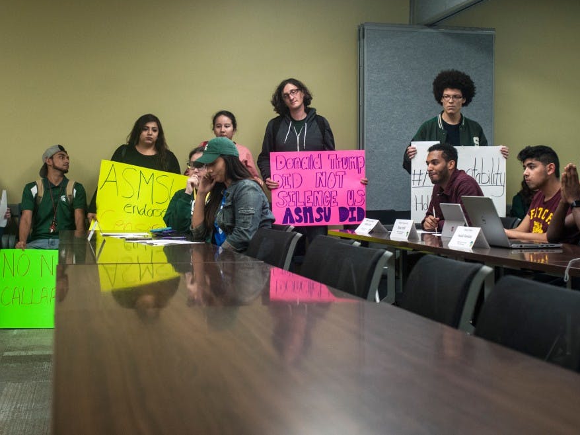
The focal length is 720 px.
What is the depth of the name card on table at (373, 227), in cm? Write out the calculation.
Opposite edges: (354, 231), (388, 231)
Real size ~ 22.3 cm
Apparent size = 388 - 354 = 34 px
Distance from the camera = focal length * real size / apparent size = 720 * 22.3 / 34 = 472.2 cm
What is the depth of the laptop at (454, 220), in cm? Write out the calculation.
Opposite edges: (450, 203), (450, 238)
Real size ~ 19.5 cm
Apparent size = 238 - 203 = 35 px
Distance from the camera = focal length * real size / apparent size = 720 * 19.5 / 35 = 401.1 cm
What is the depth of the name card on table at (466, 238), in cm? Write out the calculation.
Opposite edges: (447, 244), (489, 246)
Real size ~ 20.4 cm
Apparent size = sqrt((489 - 447)**2 + (246 - 244)**2) = 42 px
Distance from the camera = focal length * real size / apparent size = 720 * 20.4 / 42 = 349.7 cm
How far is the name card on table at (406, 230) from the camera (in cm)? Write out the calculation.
Opposite edges: (389, 236), (419, 236)
Real size ~ 17.0 cm
Apparent size = 419 - 389 = 30 px
Distance from the camera = focal length * real size / apparent size = 720 * 17.0 / 30 = 408.0 cm
